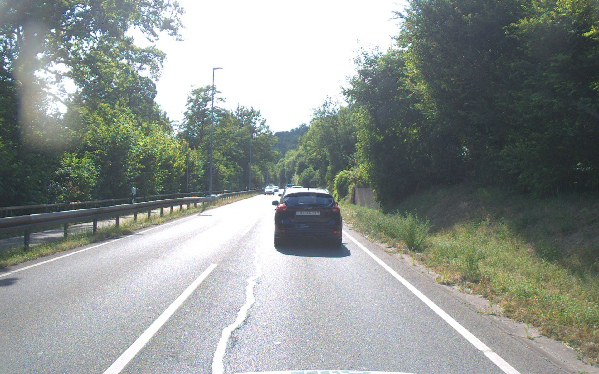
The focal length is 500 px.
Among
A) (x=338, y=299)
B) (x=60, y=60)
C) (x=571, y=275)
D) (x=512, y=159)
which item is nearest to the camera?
(x=338, y=299)

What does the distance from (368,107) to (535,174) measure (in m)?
12.8

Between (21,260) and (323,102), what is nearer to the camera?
(21,260)

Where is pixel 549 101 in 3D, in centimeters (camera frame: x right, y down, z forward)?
(600, -192, 1235)

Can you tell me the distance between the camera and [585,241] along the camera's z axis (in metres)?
8.64

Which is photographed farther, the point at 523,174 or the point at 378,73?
the point at 378,73

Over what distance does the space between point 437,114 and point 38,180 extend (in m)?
13.6

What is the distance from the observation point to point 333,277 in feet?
28.1

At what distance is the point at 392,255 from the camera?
1156cm

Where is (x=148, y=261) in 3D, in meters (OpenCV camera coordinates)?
(-3.09, 1.47, 10.02)

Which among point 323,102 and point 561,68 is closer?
point 561,68

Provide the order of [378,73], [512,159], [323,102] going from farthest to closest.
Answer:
1. [323,102]
2. [378,73]
3. [512,159]

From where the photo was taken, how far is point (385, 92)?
898 inches

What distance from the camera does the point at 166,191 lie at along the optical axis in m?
36.2

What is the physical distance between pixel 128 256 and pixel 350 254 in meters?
4.92

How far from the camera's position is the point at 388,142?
2452 cm

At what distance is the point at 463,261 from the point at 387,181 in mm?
16190

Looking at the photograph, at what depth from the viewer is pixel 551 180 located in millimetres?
14118

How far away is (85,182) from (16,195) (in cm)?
592

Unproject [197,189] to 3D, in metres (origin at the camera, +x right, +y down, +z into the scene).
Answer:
(-10.17, 0.46, 47.71)

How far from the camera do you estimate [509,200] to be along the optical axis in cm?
1409

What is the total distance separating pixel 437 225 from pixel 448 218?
38cm

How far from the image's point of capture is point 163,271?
897cm
